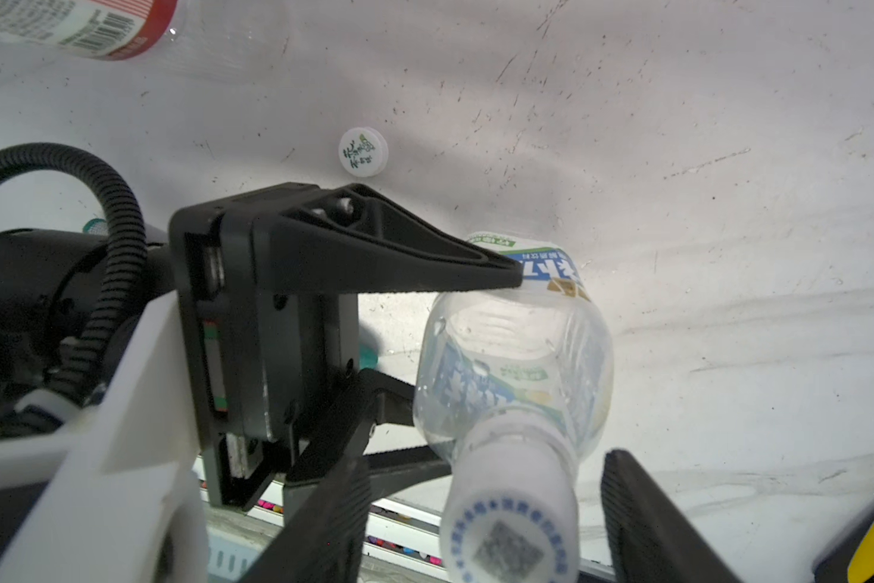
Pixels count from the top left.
- With a tolerance of 2 in, is the gripper pointed at the white bottle cap seen at [364, 152]?
- Nope.
- How far must I push the gripper forward so the fingertips line up with the white bottle cap seen at [364, 152]?
- 8 in.
